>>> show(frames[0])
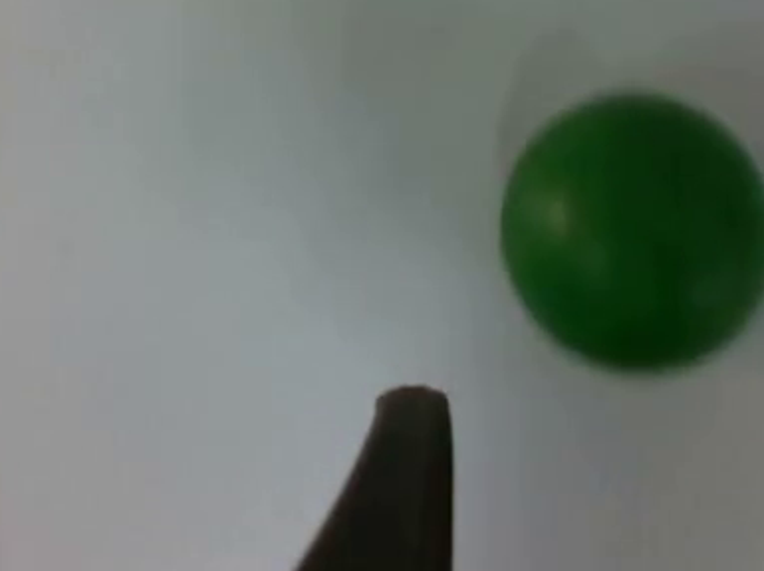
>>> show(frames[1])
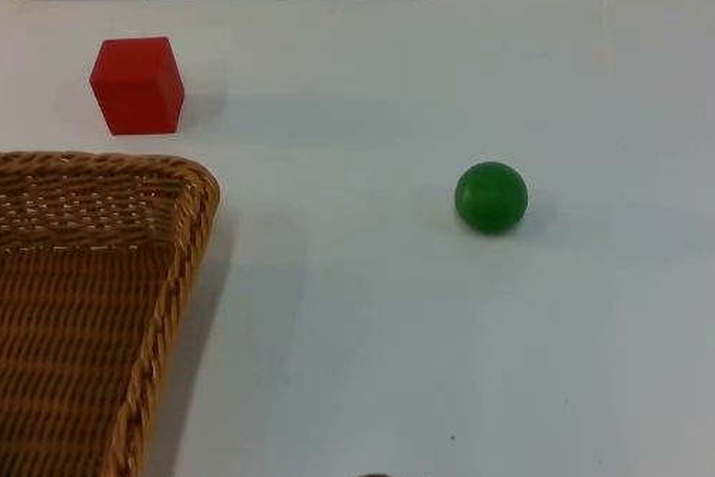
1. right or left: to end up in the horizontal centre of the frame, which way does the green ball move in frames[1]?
left
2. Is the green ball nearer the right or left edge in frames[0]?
right
